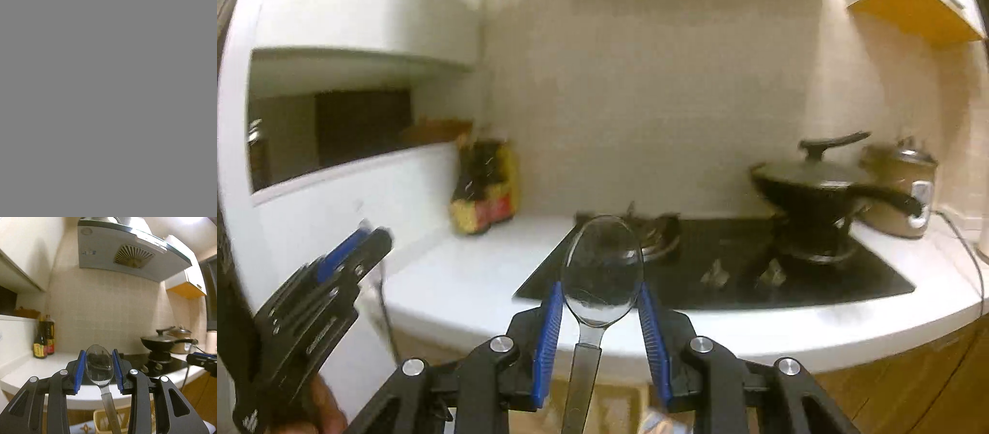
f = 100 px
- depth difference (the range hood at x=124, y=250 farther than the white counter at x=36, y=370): 24.3 cm.
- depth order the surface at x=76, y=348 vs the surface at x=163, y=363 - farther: The surface at x=76, y=348.
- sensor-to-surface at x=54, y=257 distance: 72.2 cm.
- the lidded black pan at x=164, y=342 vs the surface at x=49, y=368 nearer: The surface at x=49, y=368.
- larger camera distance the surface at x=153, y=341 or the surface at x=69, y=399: The surface at x=153, y=341.
